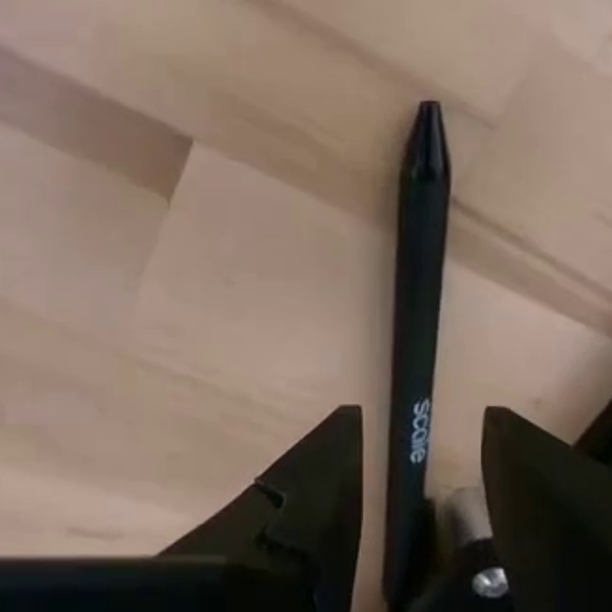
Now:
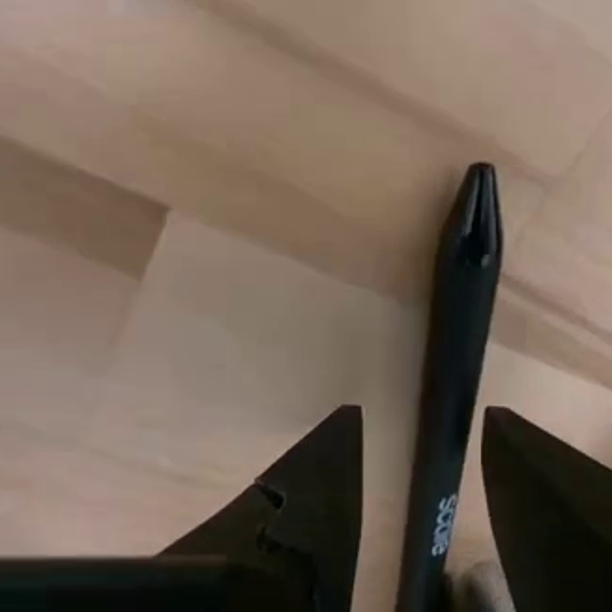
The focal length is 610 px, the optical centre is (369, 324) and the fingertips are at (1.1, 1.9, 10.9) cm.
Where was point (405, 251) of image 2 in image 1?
[374, 179]
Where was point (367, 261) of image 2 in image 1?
[345, 186]
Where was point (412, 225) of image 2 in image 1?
[379, 156]
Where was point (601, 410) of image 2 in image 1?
[558, 335]
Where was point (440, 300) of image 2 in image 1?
[404, 222]
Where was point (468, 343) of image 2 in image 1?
[423, 258]
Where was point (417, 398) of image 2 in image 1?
[391, 311]
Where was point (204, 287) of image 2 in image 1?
[218, 207]
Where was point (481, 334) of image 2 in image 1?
[437, 251]
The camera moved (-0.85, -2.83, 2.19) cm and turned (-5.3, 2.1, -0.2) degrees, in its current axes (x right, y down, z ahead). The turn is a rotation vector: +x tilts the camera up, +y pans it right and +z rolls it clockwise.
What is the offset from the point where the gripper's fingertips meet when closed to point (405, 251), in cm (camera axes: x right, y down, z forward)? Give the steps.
Match in image 1: (374, 179)
Lens distortion: small
Without the rotation = (374, 179) rotated by (5.3, -2.1, 0.2) degrees = (352, 118)
Disparity in y = 118 − 251 = -133 px
Pixels from centre = 118 − 324 = -206 px
Depth = (focal length × move down − pixels from centre × move ahead) ÷ disparity = (610 × (-2.83) − (-206) × 2.19) ÷ (-133) = (-1726.3 − (-451.14)) ÷ (-133) = -1275.16 ÷ (-133) = 9.6 cm
Right of the camera = (x − centre x) × depth ÷ focal length = (405 − 369) × 9.6 ÷ 610 = 0.6 cm
Down from the camera = (y − centre y) × depth ÷ focal length = (251 − 324) × 9.6 ÷ 610 = -1.1 cm
From the fingertips = (right, down, depth) − fingertips = (0.6, -1.1, 9.6) − (1.1, 1.9, 10.9) = (-0.5, -3.0, -1.3) cm
Between the fingers? no
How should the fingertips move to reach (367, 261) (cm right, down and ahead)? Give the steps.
Match in image 1: (345, 186)
Lens distortion: small
Without the rotation = (345, 186) rotated by (5.3, -2.1, 0.2) degrees = (322, 125)
Disparity in y = 125 − 261 = -136 px
Pixels from centre = 125 − 324 = -199 px
Depth = (focal length × move down − pixels from centre × move ahead) ÷ disparity = (610 × (-2.83) − (-199) × 2.19) ÷ (-136) = (-1726.3 − (-435.81)) ÷ (-136) = -1290.49 ÷ (-136) = 9.5 cm
Right of the camera = (x − centre x) × depth ÷ focal length = (367 − 369) × 9.5 ÷ 610 = 0.0 cm
Down from the camera = (y − centre y) × depth ÷ focal length = (261 − 324) × 9.5 ÷ 610 = -1.0 cm
From the fingertips = (right, down, depth) − fingertips = (0.0, -1.0, 9.5) − (1.1, 1.9, 10.9) = (-1.1, -2.9, -1.4) cm
Between the fingers? no
